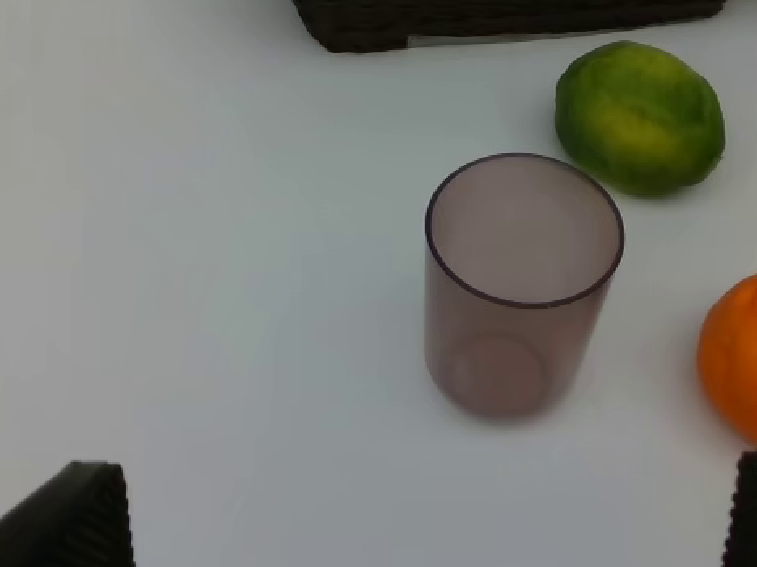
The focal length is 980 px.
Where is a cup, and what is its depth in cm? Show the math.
Position in the image: (524, 230)
Edge pixels: (524, 154), (524, 415)
Span in pixels = 415 − 154 = 261 px
True span ≈ 10.1 cm
Depth = focal length × true span ÷ span in pixels = 980 × 10.1 ÷ 261 = 37.9 cm
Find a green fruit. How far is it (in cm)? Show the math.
Position in the image: (639, 120)
Edge pixels: (567, 71), (713, 168)
Span in pixels = √((713 − 567)² + (168 − 71)²) = 175 px
True span ≈ 7.9 cm
Depth = focal length × true span ÷ span in pixels = 980 × 7.9 ÷ 175 = 44.2 cm
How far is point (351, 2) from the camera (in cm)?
48.2
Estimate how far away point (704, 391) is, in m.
0.402
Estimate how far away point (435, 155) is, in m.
0.477
